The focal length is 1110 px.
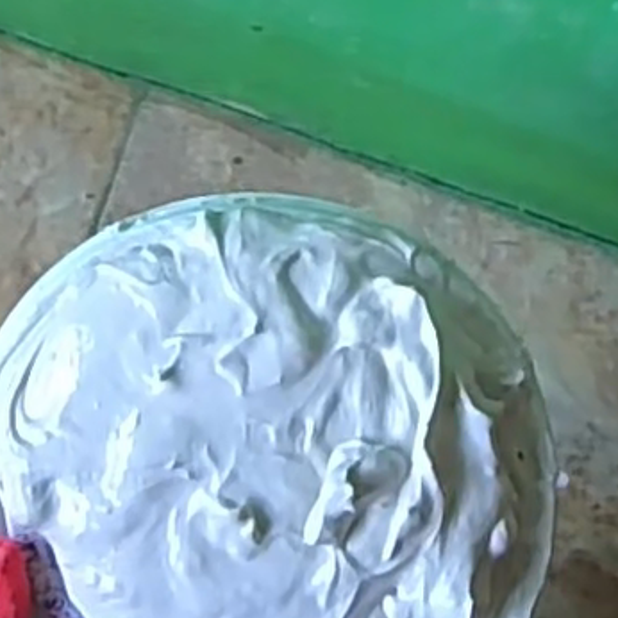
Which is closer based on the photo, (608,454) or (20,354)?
(20,354)

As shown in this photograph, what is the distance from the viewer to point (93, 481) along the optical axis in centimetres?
30.7

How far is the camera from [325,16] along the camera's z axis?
0.438 m

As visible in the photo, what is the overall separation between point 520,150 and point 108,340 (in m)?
0.255

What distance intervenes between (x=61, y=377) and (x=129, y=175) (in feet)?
0.828

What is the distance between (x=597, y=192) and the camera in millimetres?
515

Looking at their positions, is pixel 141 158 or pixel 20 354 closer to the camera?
pixel 20 354

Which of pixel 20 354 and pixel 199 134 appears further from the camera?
pixel 199 134

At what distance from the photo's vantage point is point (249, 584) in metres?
0.309

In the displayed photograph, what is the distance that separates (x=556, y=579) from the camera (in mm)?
546

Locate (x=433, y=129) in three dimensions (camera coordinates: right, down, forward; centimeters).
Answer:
(5.5, -7.9, 51.1)

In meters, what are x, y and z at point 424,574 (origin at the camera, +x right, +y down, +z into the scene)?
(0.032, 0.075, 0.308)

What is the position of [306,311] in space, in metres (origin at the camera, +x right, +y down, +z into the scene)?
(-0.001, 0.001, 0.303)

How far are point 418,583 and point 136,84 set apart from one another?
1.088 ft

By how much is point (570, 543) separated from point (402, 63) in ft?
0.832

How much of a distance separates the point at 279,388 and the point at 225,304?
27mm

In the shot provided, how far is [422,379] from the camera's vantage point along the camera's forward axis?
11.86 inches

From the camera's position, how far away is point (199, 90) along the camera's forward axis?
0.558 m

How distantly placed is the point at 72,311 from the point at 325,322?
2.85 inches

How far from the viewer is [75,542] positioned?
12.33 inches

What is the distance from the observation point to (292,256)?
1.005 ft
